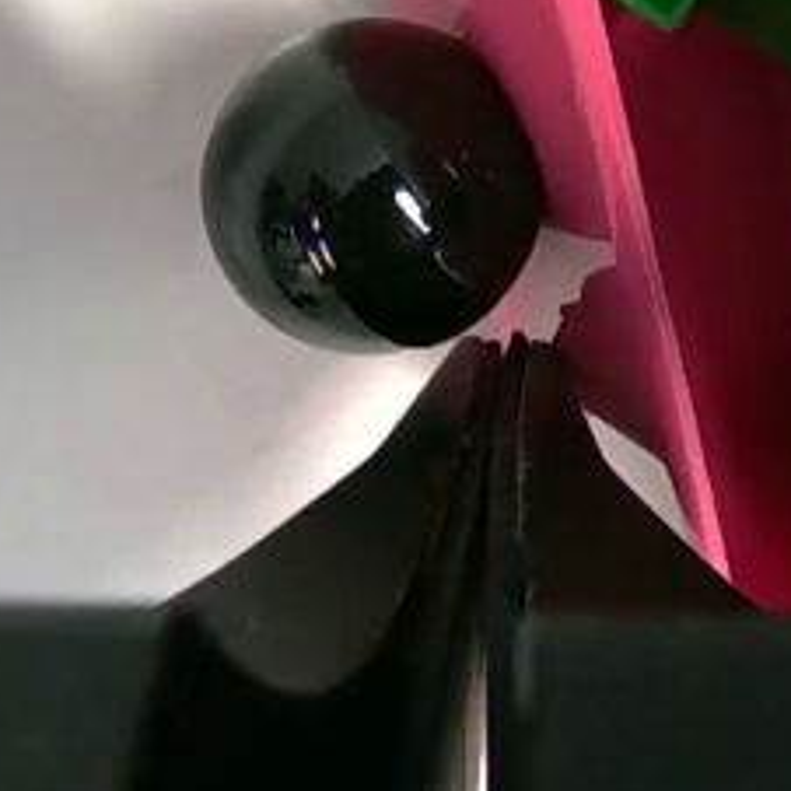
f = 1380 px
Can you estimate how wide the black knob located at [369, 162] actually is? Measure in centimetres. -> From the image, the width of the black knob located at [369, 162] is estimated at 2.9 cm.
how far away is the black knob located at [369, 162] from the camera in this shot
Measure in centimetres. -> The distance between the lens and the black knob located at [369, 162] is 11.3 cm.
